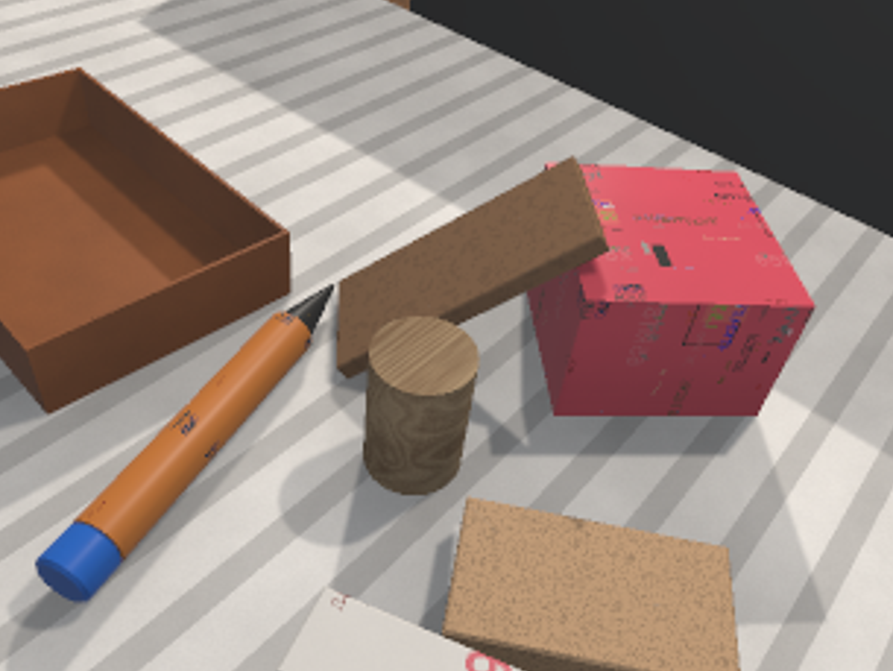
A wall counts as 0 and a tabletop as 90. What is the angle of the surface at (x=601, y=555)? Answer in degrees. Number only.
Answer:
90
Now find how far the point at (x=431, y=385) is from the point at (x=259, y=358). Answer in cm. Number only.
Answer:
6.5
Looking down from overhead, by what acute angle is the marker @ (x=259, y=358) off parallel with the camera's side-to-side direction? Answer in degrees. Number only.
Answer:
65
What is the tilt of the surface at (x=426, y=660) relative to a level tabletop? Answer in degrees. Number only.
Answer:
0
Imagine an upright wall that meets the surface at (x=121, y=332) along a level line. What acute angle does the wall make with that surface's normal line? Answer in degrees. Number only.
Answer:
90
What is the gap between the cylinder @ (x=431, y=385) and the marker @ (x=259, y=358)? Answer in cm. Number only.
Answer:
3.2
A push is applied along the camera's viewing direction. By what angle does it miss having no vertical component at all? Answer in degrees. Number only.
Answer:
44
